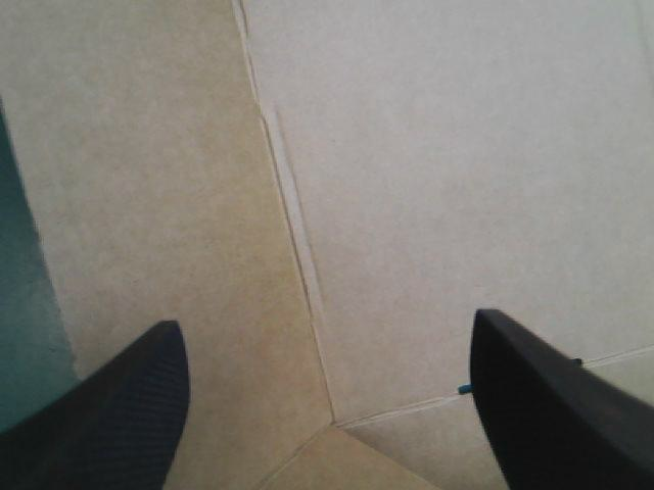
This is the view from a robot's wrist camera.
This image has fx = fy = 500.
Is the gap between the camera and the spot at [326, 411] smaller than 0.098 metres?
No.
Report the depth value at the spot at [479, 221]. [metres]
0.236 metres.
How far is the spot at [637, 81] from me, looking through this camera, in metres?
0.240 metres.
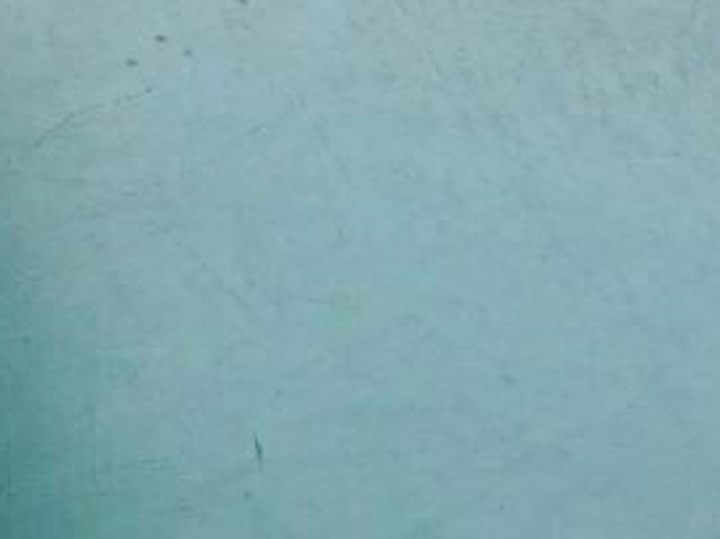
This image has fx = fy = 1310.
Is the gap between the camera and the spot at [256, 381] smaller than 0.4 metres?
Yes.
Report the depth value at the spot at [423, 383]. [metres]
0.314 metres.
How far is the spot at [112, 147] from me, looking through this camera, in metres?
0.363 metres.
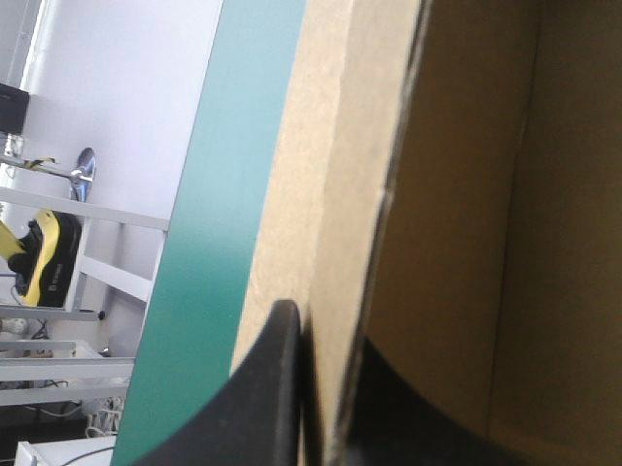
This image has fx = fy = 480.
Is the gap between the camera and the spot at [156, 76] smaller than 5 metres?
Yes.
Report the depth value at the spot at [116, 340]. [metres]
1.665 metres.
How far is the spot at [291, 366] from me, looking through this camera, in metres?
0.085 metres.
